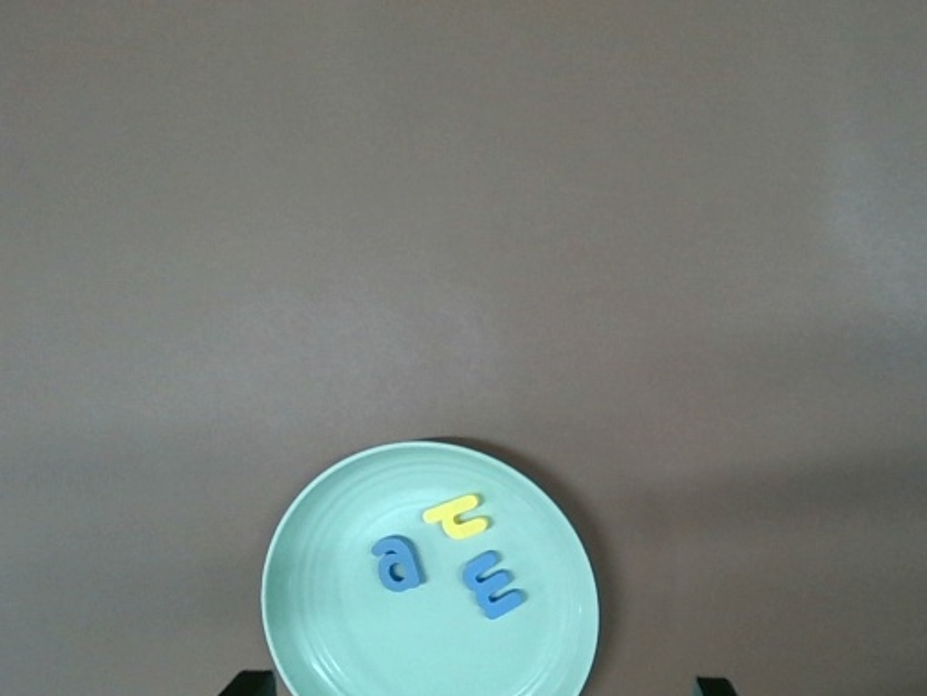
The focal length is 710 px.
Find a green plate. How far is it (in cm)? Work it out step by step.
Pixel: (425, 684)
Endpoints: (263, 607), (596, 607)
Span in the image = 596 - 263 = 333 px
Physical span ≈ 19.7 cm
Depth = focal length · physical span / span in the image = 710 · 19.7 / 333 = 42.0 cm
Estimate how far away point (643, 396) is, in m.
0.41
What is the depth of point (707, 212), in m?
0.39
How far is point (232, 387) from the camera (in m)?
0.43
